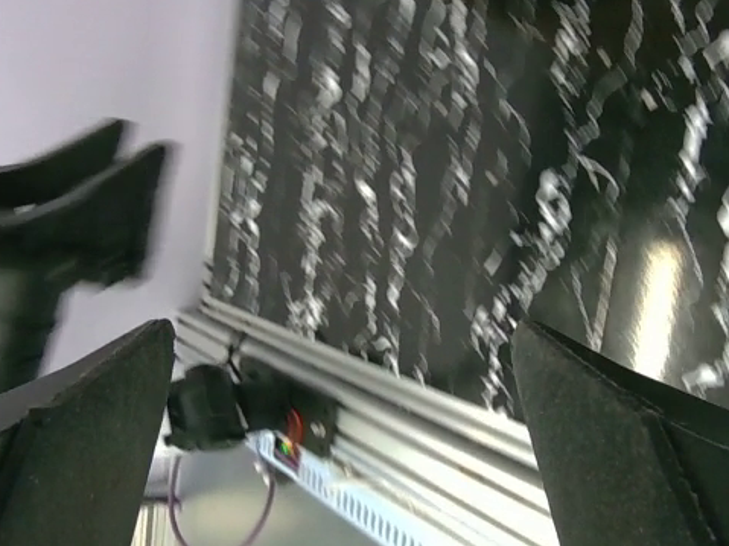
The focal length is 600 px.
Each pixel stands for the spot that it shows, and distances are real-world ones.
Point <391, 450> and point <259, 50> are fifty-four centimetres apart.
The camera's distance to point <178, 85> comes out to eighty-seven centimetres.
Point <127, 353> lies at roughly twelve centimetres from the camera.
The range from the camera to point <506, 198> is fifty centimetres.
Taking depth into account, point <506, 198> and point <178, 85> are fifty-nine centimetres apart.
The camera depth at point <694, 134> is thirty-nine centimetres.
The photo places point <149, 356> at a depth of thirteen centimetres.
